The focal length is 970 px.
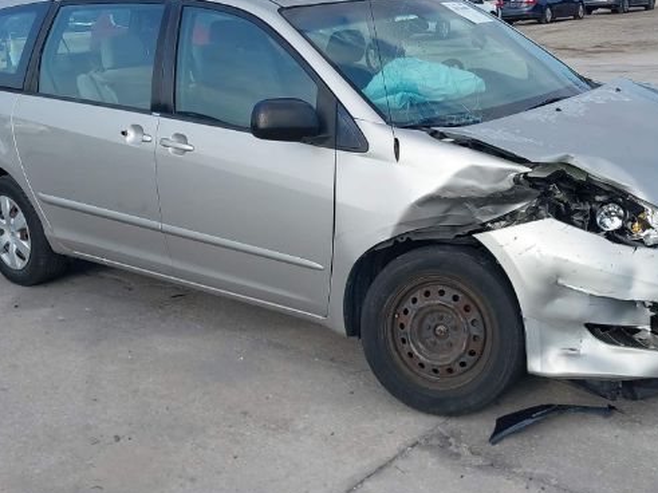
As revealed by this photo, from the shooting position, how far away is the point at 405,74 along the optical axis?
4407 mm

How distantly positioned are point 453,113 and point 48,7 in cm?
261

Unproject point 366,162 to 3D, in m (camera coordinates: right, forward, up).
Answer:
(0.16, 3.99, 0.35)

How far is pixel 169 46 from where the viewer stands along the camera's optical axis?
15.6 ft

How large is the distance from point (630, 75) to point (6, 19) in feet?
39.8

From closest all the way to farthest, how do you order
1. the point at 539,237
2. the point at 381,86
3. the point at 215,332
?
the point at 539,237, the point at 381,86, the point at 215,332

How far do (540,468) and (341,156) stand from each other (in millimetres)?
1492

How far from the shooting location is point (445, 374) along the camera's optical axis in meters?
3.90

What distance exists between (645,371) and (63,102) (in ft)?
11.0

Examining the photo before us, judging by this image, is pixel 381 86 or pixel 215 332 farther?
pixel 215 332

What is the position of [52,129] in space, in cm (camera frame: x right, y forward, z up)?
(-148, 527, 63)

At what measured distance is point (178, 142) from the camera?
4621 mm

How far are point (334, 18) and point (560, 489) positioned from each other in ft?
7.81

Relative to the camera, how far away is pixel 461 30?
5.05 meters

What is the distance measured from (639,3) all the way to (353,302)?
119 feet

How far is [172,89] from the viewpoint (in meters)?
4.72

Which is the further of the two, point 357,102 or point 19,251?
point 19,251

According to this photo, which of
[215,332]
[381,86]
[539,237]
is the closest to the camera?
[539,237]

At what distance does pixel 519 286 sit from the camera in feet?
12.0

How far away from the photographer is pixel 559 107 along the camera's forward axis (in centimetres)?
443

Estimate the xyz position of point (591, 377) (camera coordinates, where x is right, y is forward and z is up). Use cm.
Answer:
(100, 364, -50)

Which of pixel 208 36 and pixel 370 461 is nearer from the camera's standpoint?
pixel 370 461

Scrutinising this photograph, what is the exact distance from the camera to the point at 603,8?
35.9 metres
